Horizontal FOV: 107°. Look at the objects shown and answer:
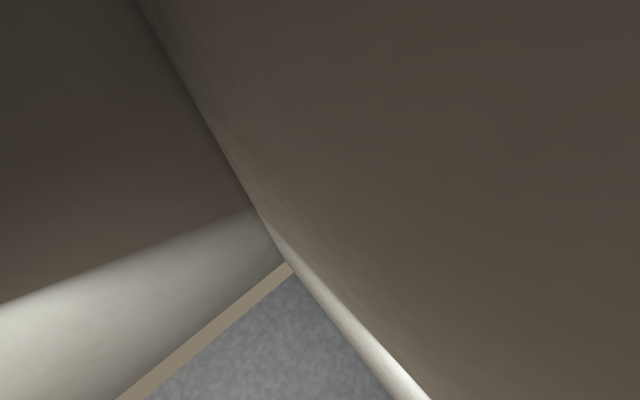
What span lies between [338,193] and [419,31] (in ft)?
0.513

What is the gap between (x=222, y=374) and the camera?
1.810 metres

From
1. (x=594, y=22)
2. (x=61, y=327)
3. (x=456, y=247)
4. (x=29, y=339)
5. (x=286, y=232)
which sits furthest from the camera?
(x=61, y=327)

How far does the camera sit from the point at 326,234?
0.365 m

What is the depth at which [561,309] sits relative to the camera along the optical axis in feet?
0.350

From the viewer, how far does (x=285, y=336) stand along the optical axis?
192.3cm

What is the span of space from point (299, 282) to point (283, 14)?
7.077ft

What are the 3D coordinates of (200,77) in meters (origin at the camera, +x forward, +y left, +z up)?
(0.401, 0.201, 0.206)

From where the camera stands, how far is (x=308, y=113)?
182 mm

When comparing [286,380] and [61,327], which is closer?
[61,327]

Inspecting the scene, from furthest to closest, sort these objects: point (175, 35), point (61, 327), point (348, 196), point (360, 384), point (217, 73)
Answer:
1. point (360, 384)
2. point (61, 327)
3. point (175, 35)
4. point (217, 73)
5. point (348, 196)

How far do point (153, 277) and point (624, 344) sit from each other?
1302mm

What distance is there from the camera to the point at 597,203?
0.239ft

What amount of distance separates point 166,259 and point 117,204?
1.348 feet

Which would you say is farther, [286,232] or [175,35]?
[286,232]

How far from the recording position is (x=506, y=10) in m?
0.063

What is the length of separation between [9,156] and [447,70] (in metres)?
0.757

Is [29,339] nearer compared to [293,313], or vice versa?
[29,339]

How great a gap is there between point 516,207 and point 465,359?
8.26 inches

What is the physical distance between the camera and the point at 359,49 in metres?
0.108

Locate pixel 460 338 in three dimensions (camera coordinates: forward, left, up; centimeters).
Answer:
(20.9, -12.3, -12.1)

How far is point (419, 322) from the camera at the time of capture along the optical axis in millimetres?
269

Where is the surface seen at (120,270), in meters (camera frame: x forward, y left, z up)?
(0.879, 0.736, -0.260)
